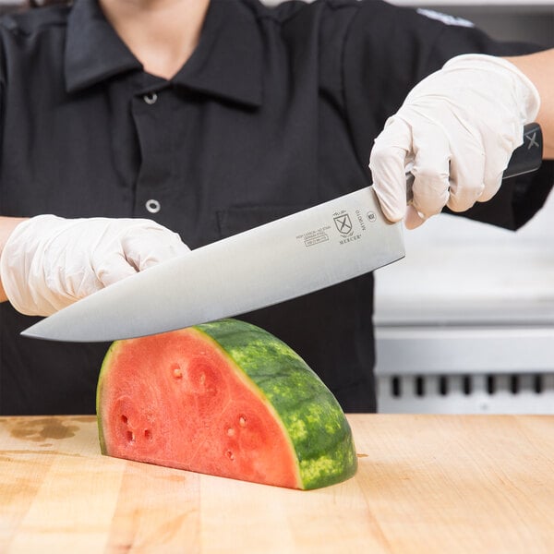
A straight line from the chef knife near (251, 270) to the watermelon wedge near (222, 408) would be 3.5 inches long.
A straight line from the spot at (102, 54) to the knife handle near (516, 162) would be 13.4 inches long.
A straight line from the spot at (18, 376) to the spot at (367, 341) would be 11.1 inches long.
The distance between the lens and the spot at (367, 341) is 42.5 inches.
The depth of the chef knife near (251, 270) is 32.3 inches.
